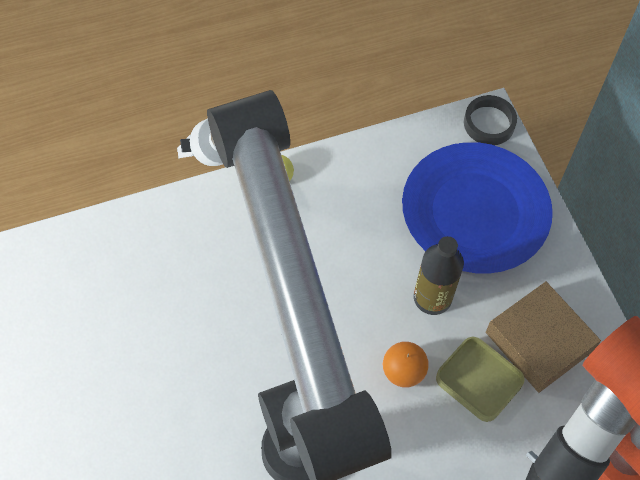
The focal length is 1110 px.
### Could you check if the tray at (x=480, y=379) is closer to the camera than 2.6 metres? (Y/N)
Y

### Let me know the depth of the box at (x=542, y=336). I need it in meters. Number only.
1.79

### Give me the depth of the plate at (x=478, y=205). I need it in meters. Number only.
1.95

### What distance separates the spot at pixel (x=354, y=475) from the camera? I need it in meters. Number only.
1.72

